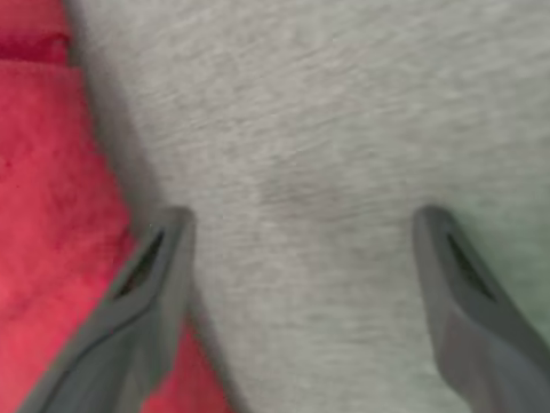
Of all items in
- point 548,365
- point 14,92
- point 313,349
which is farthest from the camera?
point 14,92

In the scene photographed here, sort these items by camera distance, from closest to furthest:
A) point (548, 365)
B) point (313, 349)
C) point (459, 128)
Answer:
point (548, 365) → point (459, 128) → point (313, 349)

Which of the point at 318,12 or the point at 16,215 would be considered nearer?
the point at 318,12

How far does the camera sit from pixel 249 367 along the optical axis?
0.498ft

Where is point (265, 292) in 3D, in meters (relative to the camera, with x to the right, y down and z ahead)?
(-0.002, 0.021, 0.139)

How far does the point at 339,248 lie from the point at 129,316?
0.051m

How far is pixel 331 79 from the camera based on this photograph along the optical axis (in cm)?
11.0

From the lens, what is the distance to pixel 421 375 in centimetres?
11.5

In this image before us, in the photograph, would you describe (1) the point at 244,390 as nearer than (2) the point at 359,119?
No

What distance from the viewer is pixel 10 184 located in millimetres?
158

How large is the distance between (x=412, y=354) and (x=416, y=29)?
64mm

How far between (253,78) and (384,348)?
6.5cm

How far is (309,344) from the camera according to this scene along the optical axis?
0.440ft

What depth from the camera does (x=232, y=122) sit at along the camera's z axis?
13.2 cm

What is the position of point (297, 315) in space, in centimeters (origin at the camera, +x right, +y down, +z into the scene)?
(0.6, 2.6, 13.4)

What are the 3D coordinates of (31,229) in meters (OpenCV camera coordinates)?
(-0.068, 0.006, 0.160)

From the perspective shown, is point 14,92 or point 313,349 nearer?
point 313,349

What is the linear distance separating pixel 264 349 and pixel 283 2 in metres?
0.085

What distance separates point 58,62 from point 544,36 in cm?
13.6

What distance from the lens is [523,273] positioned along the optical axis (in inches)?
3.80

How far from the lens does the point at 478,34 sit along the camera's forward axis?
0.090 m

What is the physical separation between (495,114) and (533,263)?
26mm

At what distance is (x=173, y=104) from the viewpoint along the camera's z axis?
0.146m
